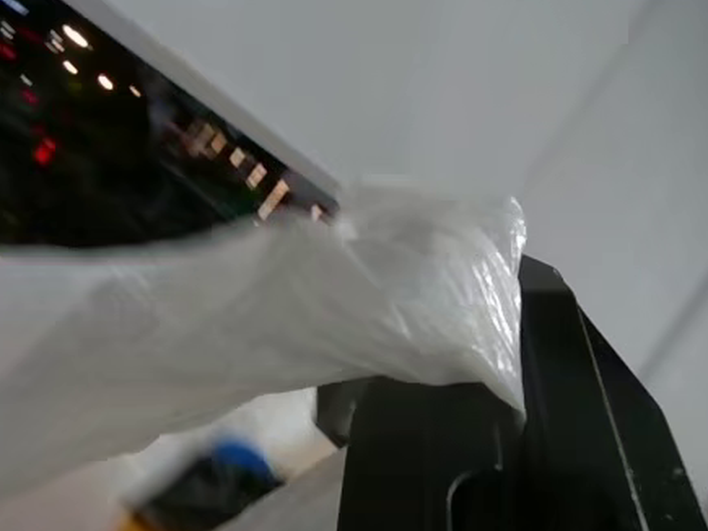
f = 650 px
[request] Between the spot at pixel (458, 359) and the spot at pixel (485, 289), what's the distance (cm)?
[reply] Somewhere around 0.9 cm.
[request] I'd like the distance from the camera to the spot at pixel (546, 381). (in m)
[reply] Roughly 0.062 m.
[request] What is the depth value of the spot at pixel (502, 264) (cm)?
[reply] Around 7.2 cm.
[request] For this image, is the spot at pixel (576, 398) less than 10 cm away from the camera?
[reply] yes
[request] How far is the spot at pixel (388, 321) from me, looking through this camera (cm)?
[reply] Estimated at 6.8 cm.
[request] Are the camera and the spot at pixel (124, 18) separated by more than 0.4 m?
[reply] yes
